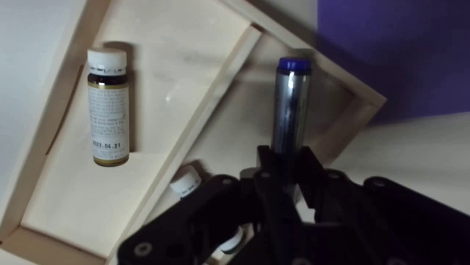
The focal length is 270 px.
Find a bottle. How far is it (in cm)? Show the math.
Location: (108, 87)
Edges: (107, 48), (110, 166)
Span in pixels = √((110 - 107)² + (166 - 48)²) = 118 px
True span ≈ 7.9 cm
Distance = focal length × true span / span in pixels = 270 × 7.9 / 118 = 18.1 cm
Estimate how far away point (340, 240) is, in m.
0.089
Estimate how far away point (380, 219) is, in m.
0.091
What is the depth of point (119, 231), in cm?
23.7
